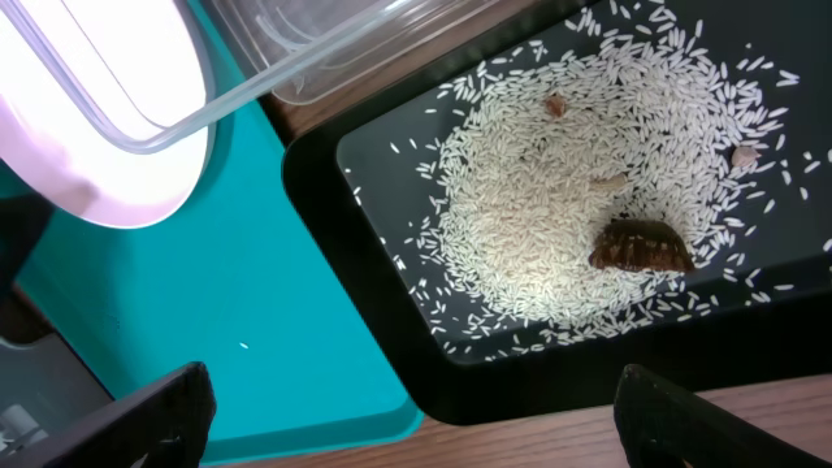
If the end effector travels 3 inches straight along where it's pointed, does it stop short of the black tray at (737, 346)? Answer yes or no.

Yes

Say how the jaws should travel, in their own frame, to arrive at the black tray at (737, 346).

Right: 6.4 inches; down: 2.7 inches; forward: 3.8 inches

